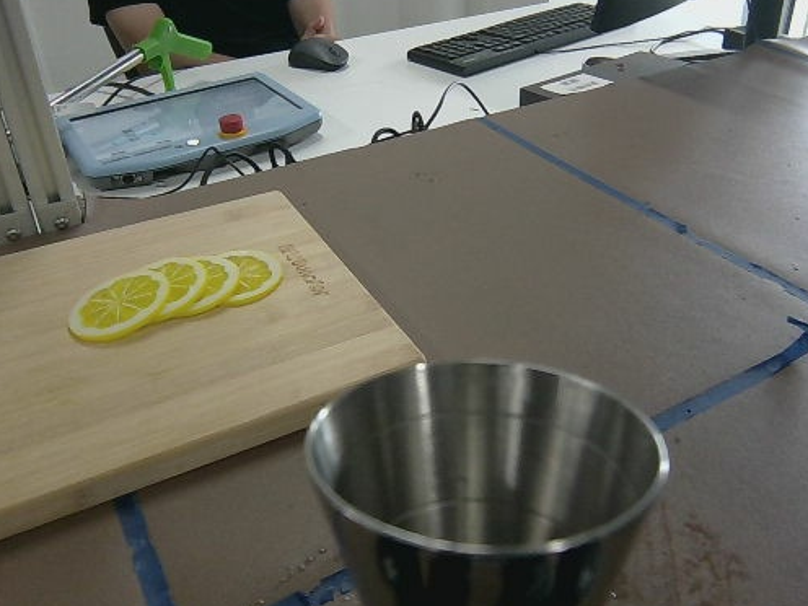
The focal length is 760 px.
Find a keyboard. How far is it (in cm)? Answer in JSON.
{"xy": [512, 41], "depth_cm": 126.3}
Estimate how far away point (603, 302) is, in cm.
46.6
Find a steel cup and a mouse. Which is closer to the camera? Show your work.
Steel cup: pixel (486, 489), depth ≈ 16.3 cm
Mouse: pixel (316, 51), depth ≈ 123.0 cm
Depths: 16.3 < 123.0
Closer to the camera: steel cup
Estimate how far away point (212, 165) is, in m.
0.90
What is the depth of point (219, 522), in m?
0.33
